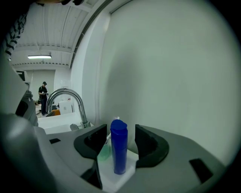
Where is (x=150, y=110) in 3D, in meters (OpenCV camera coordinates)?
(0.136, 0.064, 0.240)

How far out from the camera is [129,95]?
12.19 inches

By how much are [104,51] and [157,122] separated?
2.316ft

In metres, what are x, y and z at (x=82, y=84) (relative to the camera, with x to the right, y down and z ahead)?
(-0.323, -0.102, 0.412)

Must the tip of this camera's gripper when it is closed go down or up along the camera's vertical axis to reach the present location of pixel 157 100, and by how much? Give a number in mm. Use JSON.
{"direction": "up", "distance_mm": 38}

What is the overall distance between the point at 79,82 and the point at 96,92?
0.191 meters

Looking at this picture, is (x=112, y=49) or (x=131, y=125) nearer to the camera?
(x=131, y=125)

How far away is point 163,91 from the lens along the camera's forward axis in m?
0.204

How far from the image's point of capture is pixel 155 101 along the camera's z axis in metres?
0.225

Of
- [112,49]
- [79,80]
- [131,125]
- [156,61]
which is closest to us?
[156,61]

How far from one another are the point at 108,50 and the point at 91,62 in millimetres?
198

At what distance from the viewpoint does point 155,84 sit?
8.79 inches

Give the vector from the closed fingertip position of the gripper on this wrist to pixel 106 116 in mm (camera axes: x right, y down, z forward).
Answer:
(-118, 115, 355)

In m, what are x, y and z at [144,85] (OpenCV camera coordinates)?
(0.110, -0.051, 0.255)

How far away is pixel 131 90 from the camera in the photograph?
0.301 m

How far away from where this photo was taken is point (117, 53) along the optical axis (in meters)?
0.355

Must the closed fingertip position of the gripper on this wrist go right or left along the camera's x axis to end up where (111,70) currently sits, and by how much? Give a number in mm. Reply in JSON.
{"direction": "left", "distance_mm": 63}

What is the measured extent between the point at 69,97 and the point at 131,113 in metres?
1.402

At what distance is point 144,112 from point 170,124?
0.131m

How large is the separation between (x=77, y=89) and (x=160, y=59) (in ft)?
2.536

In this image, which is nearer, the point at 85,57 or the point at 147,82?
the point at 147,82

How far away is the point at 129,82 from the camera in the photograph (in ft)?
1.008

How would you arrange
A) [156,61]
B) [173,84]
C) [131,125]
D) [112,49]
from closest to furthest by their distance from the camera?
[173,84], [156,61], [131,125], [112,49]

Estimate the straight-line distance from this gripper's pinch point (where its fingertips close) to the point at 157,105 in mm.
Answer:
202

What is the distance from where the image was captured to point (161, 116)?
20.9 cm

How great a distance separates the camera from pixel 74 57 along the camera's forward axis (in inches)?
63.53
